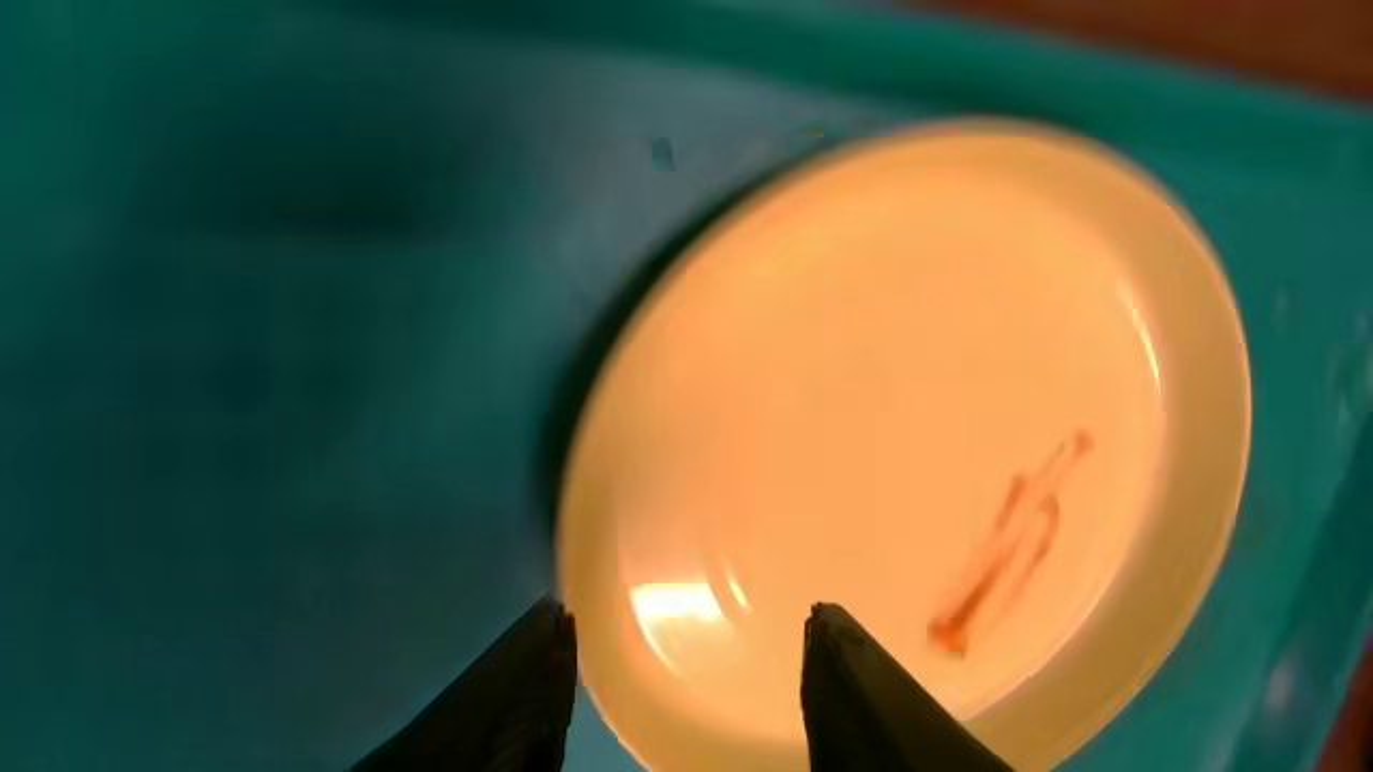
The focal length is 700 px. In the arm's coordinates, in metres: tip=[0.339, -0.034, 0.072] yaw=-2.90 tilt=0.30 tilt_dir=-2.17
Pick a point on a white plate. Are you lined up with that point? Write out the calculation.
White plate: pixel (947, 320)
Going straight down, the gripper lands at: (617, 454)
Error right in the picture ≈ 0.084 m
Error up in the picture ≈ 0.029 m
Picture right, in the arm's axes = (cos(yaw), sin(yaw)) = (cos(-2.90), sin(-2.90)) = (-0.971, -0.239)
Picture up, in the arm's axes = (-sin(yaw), cos(yaw)) = (0.239, -0.971)
Move = error right × picture right + error up × picture up = 0.084 × (-0.971, -0.239) + 0.029 × (0.239, -0.971) = (-0.075, -0.048) m
Target = tip + move = (0.339, -0.034) + (-0.075, -0.048) = (0.264, -0.082) m
Distance to move = √((-0.075)² + (-0.048)²) = 0.089 m
Lined up (within 0.02 m)? 0.089 ≥ 0.02, so no
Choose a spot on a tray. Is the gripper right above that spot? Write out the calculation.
Tray: pixel (359, 200)
Going straight down, the gripper lands at: (617, 454)
Error right in the picture ≈ -0.052 m
Error up in the picture ≈ 0.057 m
Picture right, in the arm's axes = (cos(yaw), sin(yaw)) = (cos(-2.90), sin(-2.90)) = (-0.971, -0.239)
Picture up, in the arm's axes = (-sin(yaw), cos(yaw)) = (0.239, -0.971)
Move = error right × picture right + error up × picture up = -0.052 × (-0.971, -0.239) + 0.057 × (0.239, -0.971) = (0.064, -0.043) m
Target = tip + move = (0.339, -0.034) + (0.064, -0.043) = (0.403, -0.077) m
Distance to move = √(0.064² + (-0.043)²) = 0.077 m
Lined up (within 0.02 m)? 0.077 ≥ 0.02, so no
